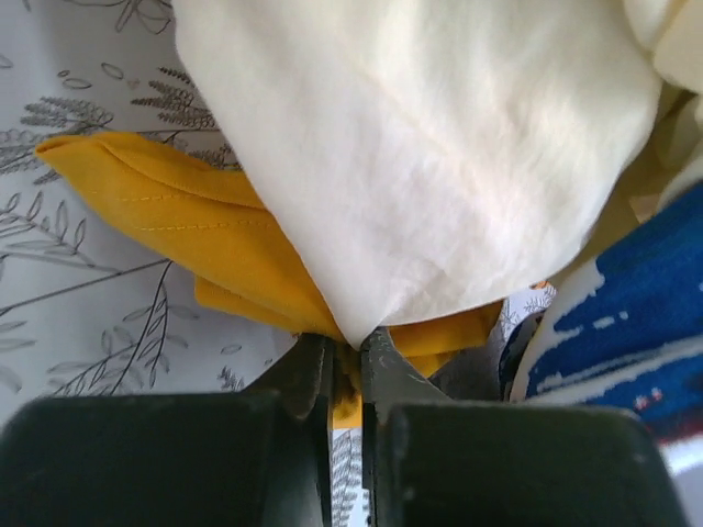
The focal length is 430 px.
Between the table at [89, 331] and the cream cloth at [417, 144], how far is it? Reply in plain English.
Somewhere around 98 millimetres.
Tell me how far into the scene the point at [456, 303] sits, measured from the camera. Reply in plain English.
I'd estimate 117 millimetres.
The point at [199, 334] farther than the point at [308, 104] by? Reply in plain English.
Around 37 millimetres deeper.
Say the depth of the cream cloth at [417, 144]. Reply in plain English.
Approximately 98 millimetres.
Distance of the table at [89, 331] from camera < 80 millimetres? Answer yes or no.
no
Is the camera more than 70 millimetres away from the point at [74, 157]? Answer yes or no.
yes
